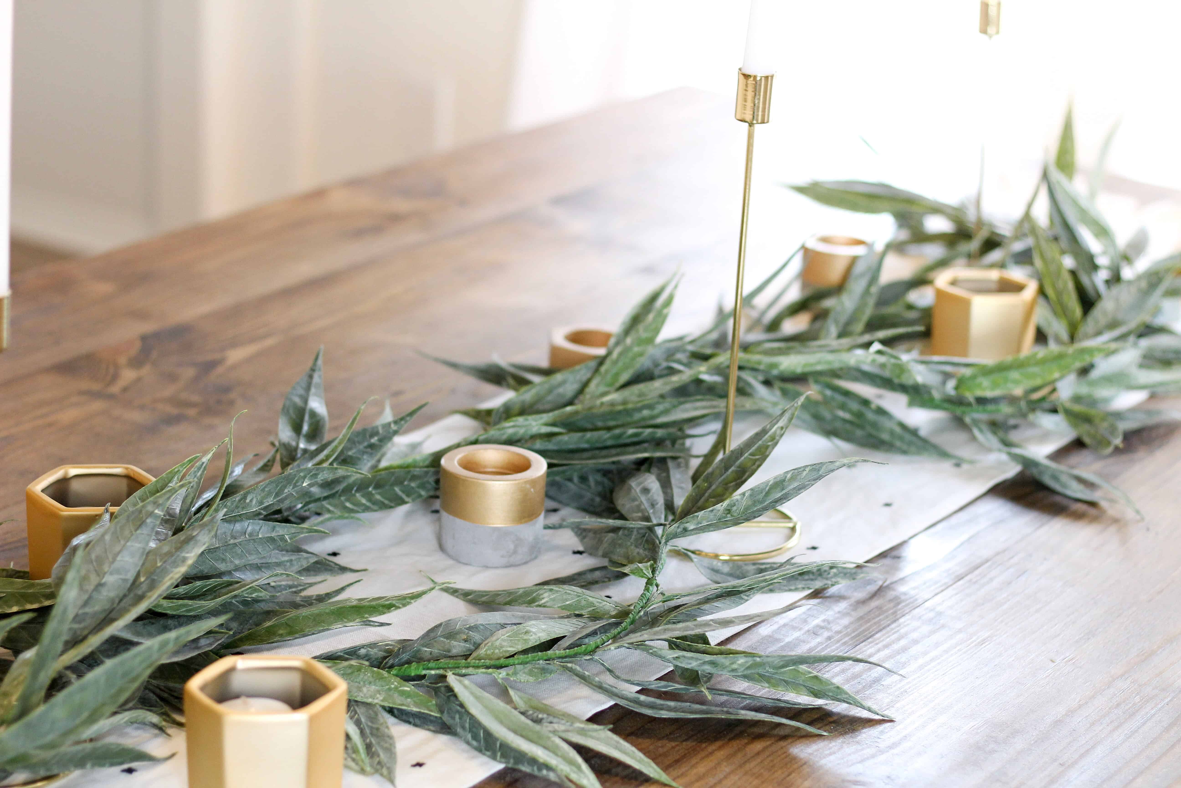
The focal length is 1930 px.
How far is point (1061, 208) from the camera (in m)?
1.643
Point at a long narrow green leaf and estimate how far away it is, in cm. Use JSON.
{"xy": [673, 705], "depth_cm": 103.6}
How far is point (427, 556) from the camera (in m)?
1.219
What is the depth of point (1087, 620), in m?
1.197
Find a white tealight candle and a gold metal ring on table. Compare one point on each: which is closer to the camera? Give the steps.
White tealight candle: pixel (255, 705), depth ≈ 93.1 cm
Gold metal ring on table: pixel (763, 522), depth ≈ 129.3 cm
Compare the depths: 93.1 < 129.3
Answer: white tealight candle
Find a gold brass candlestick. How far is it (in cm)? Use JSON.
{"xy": [750, 116], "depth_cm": 118.3}
